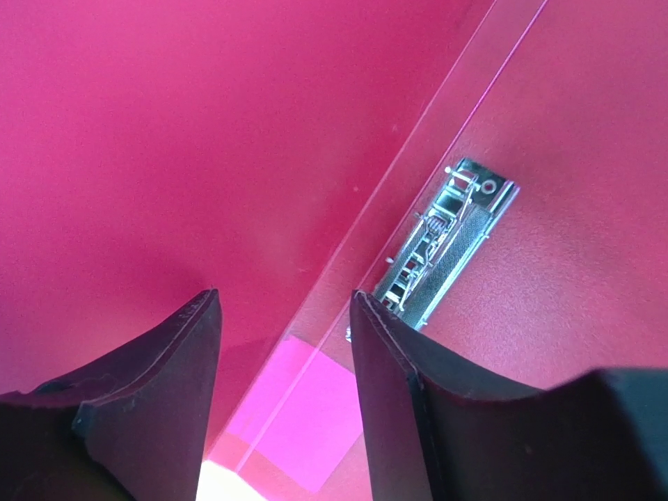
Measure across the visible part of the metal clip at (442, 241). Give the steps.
True size ≈ 2.8 cm
Opposite edges: (417, 224), (470, 260)
Apparent size = sqrt((470 - 417)^2 + (260 - 224)^2) = 64 px
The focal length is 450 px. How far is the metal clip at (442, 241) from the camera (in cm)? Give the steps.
Distance from the camera = focal length * true size / apparent size = 450 * 2.8 / 64 = 19.7 cm
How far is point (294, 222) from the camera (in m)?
0.220
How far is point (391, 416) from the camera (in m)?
0.090
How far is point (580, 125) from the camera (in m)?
0.184
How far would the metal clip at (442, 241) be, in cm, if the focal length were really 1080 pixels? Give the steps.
Distance from the camera = focal length * true size / apparent size = 1080 * 2.8 / 64 = 47.2 cm
